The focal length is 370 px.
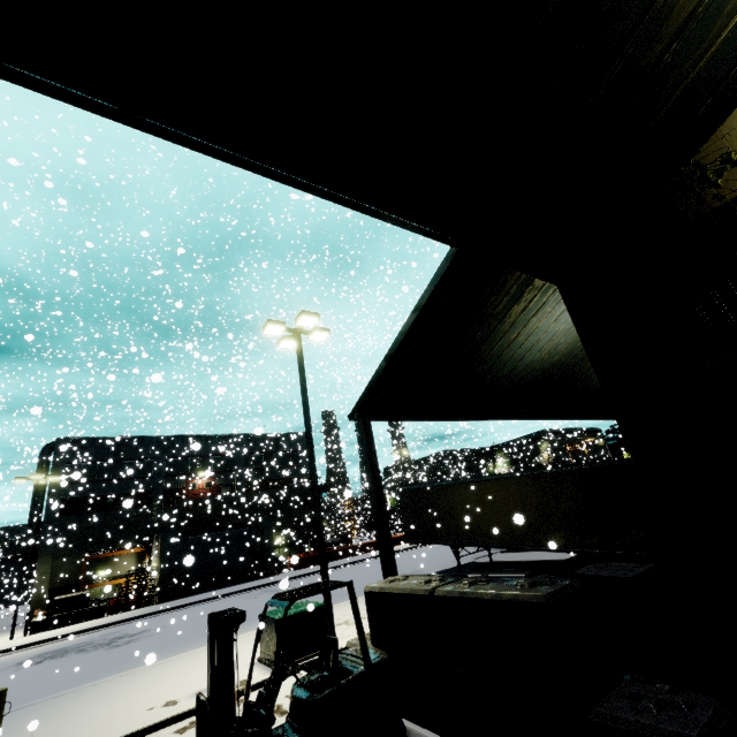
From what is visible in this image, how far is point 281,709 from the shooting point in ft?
22.9

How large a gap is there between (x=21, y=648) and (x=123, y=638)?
293 inches

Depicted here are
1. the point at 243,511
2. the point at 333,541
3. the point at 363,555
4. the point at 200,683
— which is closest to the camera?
the point at 200,683

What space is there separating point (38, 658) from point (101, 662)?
6458mm

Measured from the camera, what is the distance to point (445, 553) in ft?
90.6

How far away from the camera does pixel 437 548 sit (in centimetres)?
3195

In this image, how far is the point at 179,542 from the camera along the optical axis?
29.4m

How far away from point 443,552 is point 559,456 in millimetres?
62413

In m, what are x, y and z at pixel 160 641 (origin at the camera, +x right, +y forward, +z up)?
(-8.77, 15.54, -11.53)

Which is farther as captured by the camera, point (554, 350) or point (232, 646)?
point (554, 350)

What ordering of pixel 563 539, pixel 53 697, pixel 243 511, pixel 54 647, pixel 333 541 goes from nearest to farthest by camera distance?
pixel 53 697
pixel 563 539
pixel 54 647
pixel 243 511
pixel 333 541

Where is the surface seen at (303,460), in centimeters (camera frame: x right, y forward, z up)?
(-818, 4634, -1151)

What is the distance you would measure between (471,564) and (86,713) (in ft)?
50.8

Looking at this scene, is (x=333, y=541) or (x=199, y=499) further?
(x=333, y=541)

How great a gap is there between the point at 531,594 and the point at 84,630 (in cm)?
2812

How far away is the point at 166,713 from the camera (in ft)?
24.4

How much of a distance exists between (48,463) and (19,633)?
1713cm

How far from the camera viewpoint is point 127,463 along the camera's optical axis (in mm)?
36531

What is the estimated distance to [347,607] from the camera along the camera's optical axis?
14.1 metres

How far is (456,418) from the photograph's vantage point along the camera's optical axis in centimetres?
1145

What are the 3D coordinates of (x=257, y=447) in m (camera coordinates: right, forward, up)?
(-13.29, 44.06, -9.43)

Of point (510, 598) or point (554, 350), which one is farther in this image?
point (554, 350)

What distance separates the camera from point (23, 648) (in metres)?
19.9
